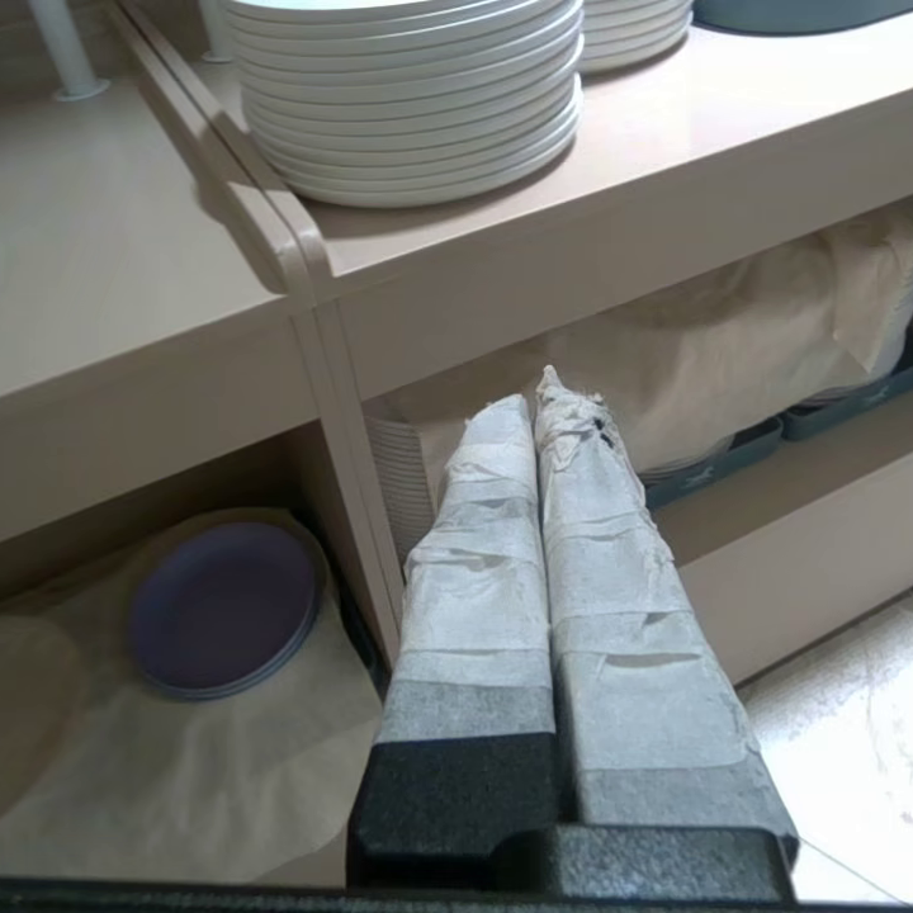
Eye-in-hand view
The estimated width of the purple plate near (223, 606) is 0.20 meters.
